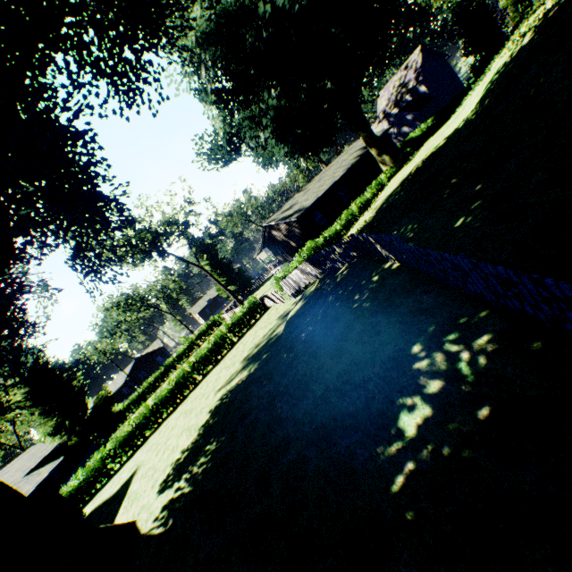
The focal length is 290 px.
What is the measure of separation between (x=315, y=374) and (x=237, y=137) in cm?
2347

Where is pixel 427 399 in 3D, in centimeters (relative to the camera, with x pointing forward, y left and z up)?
(540, -267, -213)

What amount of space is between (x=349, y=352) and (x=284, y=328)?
26.8 feet

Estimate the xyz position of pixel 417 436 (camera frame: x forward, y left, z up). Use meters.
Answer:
(5.19, -2.39, -2.73)

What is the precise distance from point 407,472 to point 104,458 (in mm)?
25589

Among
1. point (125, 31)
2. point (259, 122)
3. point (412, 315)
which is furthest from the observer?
point (259, 122)

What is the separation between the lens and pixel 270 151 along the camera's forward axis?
32.0 m

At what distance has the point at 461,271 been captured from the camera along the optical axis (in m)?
5.56

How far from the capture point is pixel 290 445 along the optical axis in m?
7.88

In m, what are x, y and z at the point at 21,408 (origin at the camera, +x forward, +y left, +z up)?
(13.99, 12.96, -6.01)

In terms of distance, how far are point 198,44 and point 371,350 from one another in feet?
72.5

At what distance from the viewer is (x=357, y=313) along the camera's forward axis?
9.51 m

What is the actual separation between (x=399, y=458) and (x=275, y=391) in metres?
6.85

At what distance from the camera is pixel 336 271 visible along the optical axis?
14844mm

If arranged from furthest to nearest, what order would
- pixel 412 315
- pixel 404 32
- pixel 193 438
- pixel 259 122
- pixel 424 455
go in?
pixel 404 32 > pixel 259 122 > pixel 193 438 > pixel 412 315 > pixel 424 455

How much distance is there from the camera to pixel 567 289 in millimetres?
3367

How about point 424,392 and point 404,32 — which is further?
point 404,32

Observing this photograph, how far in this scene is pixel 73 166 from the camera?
13570 mm

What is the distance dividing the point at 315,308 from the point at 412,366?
7668 mm

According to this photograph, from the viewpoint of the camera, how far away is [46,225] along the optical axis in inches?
632

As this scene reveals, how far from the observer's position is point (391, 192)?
1691 centimetres

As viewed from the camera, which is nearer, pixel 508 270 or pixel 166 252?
pixel 508 270

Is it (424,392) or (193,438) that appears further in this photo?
(193,438)
